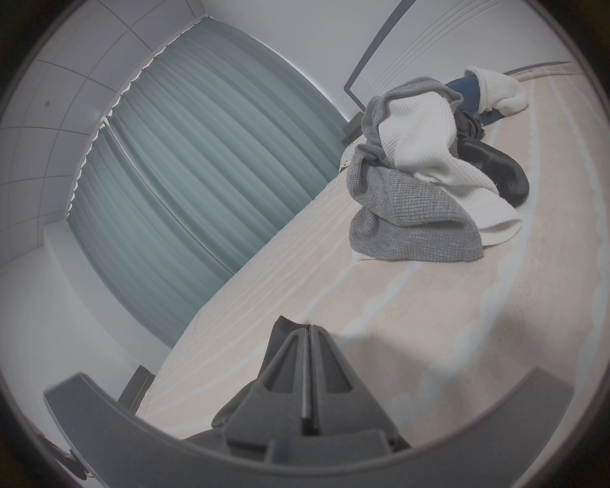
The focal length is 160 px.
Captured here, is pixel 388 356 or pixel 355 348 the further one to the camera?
pixel 355 348

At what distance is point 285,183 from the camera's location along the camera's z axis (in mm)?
1321

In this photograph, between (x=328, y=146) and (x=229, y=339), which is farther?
(x=328, y=146)

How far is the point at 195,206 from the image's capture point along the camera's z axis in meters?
1.266

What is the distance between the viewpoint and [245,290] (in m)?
0.543

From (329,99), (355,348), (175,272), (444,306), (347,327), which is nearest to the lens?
(444,306)

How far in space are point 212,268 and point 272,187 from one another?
92.2cm

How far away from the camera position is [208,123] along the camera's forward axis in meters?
1.092

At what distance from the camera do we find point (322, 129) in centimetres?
126.8

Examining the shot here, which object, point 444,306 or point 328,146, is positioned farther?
point 328,146

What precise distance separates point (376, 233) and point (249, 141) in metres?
1.413

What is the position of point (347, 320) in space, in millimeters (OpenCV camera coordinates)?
(42, 75, 148)

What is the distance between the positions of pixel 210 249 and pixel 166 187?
71.2 cm

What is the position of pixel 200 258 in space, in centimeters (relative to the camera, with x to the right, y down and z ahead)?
(-96.5, 14.2, 138.3)

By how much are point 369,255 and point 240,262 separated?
140.4 centimetres

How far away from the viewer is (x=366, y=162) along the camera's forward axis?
19.7 cm

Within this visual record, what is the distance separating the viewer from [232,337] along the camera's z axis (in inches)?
12.03

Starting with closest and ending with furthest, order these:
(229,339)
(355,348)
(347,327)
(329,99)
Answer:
(355,348) → (347,327) → (229,339) → (329,99)

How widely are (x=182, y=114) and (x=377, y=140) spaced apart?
1.769 metres

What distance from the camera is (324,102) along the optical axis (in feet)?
3.932

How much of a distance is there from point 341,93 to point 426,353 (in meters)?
1.678

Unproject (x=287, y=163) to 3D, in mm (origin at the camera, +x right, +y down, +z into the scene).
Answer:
(-143, -661, 1287)

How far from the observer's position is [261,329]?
253 mm
